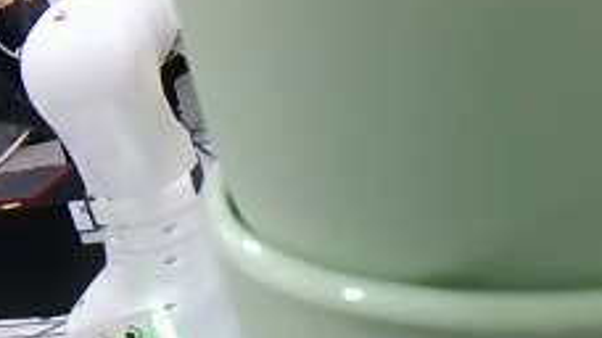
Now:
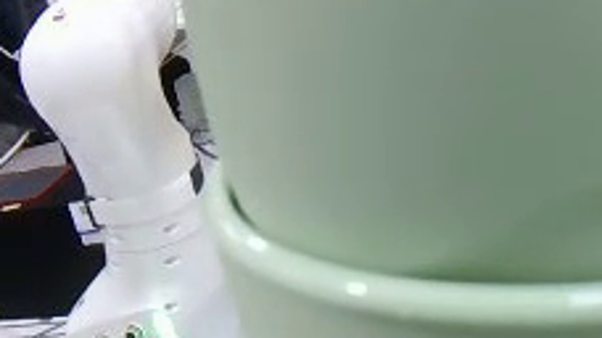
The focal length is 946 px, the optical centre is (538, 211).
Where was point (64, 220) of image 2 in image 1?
[64, 219]
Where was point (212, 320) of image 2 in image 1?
[211, 321]
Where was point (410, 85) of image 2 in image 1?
[418, 102]
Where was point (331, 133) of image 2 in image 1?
[339, 148]
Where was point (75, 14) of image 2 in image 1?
[76, 14]
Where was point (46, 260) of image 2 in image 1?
[45, 259]
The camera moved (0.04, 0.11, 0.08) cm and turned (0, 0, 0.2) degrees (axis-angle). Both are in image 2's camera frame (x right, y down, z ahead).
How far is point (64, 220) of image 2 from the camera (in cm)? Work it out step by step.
Match in image 1: (64, 219)
Lens distortion: too large to triangulate
Depth by eye: about 213.2 cm
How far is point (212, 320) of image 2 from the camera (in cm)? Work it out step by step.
Match in image 1: (211, 321)
Lens distortion: too large to triangulate
Depth by eye: about 88.0 cm
